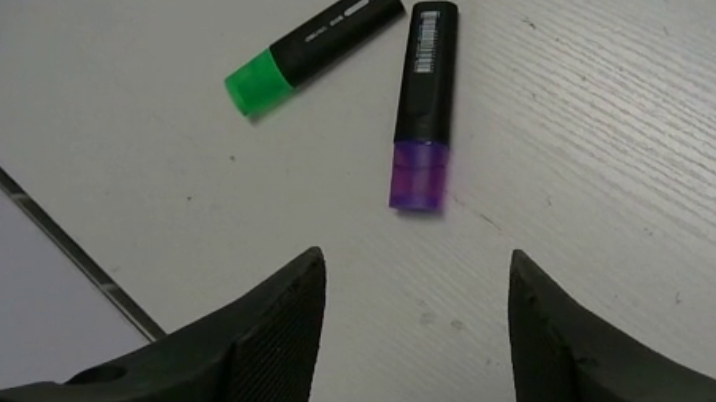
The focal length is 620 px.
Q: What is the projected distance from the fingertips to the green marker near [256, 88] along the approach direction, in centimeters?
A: 17.1 cm
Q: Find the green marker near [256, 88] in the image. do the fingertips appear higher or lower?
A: lower
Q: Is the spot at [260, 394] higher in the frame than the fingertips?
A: no
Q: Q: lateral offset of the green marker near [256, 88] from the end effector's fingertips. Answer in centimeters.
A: left by 9.4 cm
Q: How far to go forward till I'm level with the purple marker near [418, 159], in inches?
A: 4.7 in
